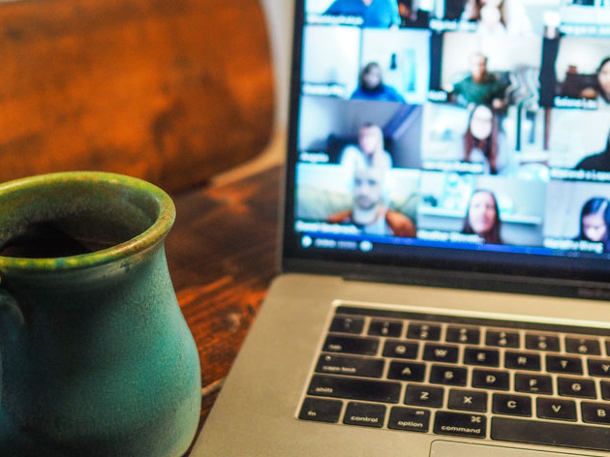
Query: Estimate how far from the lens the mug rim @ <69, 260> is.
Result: About 16.3 inches.
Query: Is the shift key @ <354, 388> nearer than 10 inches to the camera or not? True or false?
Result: False
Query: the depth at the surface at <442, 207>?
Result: 23.3 inches, roughly.
